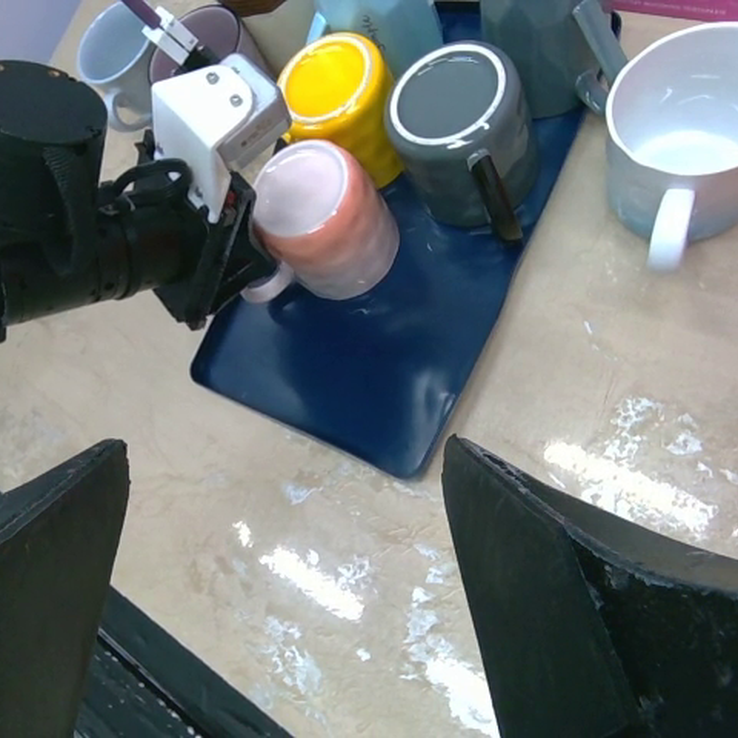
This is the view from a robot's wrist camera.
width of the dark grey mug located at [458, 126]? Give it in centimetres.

8.2

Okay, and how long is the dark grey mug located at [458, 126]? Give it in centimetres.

11.6

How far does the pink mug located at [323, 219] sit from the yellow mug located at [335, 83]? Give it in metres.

0.105

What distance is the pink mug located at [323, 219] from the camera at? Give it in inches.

15.2

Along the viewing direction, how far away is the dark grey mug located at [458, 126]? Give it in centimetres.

35.9

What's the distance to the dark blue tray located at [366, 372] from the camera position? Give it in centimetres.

43.9

